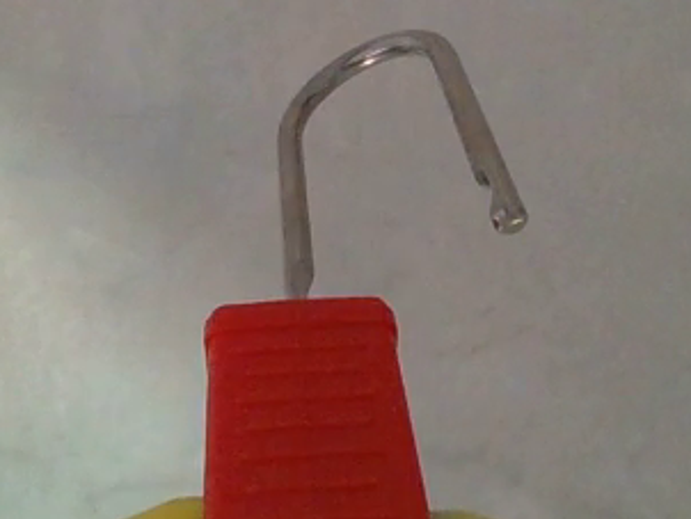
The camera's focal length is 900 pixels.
Operator: Tell me if the red padlock near [326, 508] is farther away than point [28, 218].
Robot: no
Operator: Tell me if point [316, 5] is farther away than point [536, 252].
Robot: yes
Operator: Tell me if point [515, 300] is farther away than point [328, 433].
Robot: yes
Operator: Tell me if point [385, 394] is farther away than point [554, 250].
Robot: no
